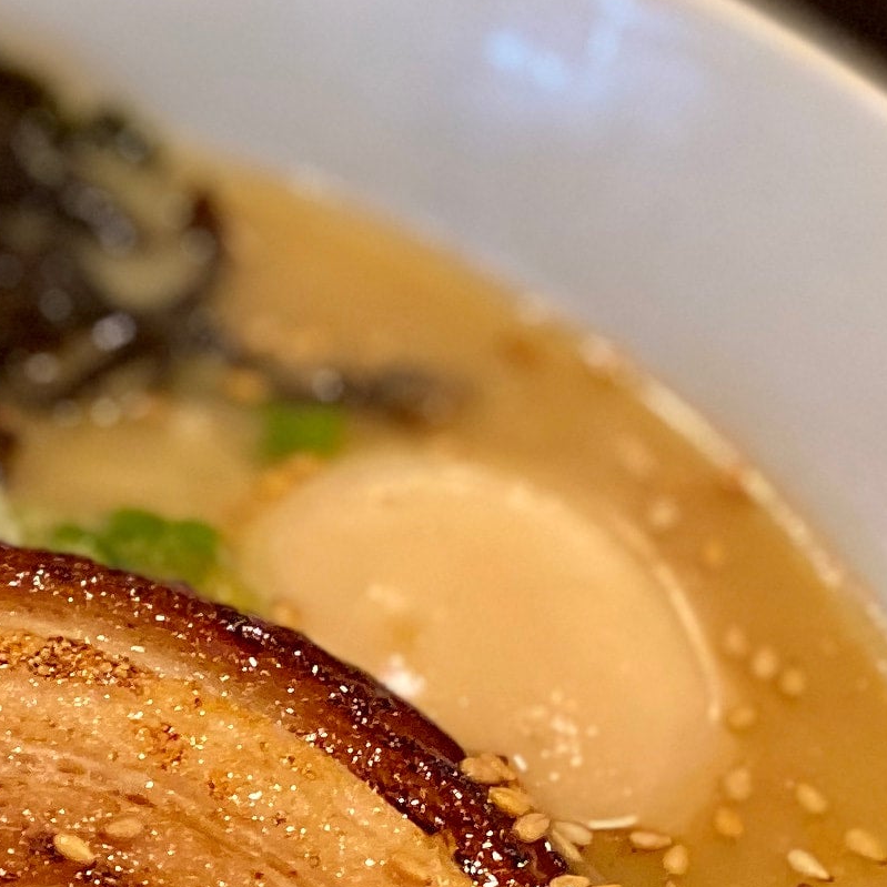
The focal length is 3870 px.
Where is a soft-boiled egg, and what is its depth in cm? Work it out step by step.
Pixel: (504, 623)
Edges: (289, 491), (721, 759)
Size in the image = √((721 − 289)² + (759 − 491)²) = 508 px
Physical size ≈ 3.7 cm
Distance = focal length × physical size / size in the image = 3870 × 3.7 / 508 = 28.2 cm
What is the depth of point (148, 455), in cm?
30.1
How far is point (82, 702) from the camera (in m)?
0.24
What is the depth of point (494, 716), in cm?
27.3
